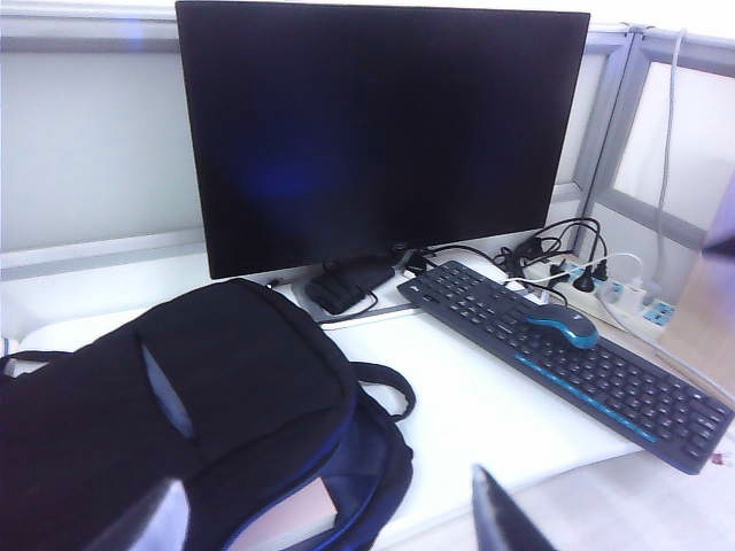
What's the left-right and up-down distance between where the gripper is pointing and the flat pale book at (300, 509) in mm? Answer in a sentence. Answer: Slide 58 mm to the left and 309 mm down.
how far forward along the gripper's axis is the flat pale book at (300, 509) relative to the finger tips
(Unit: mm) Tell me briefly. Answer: Roughly 228 mm ahead of the tips.
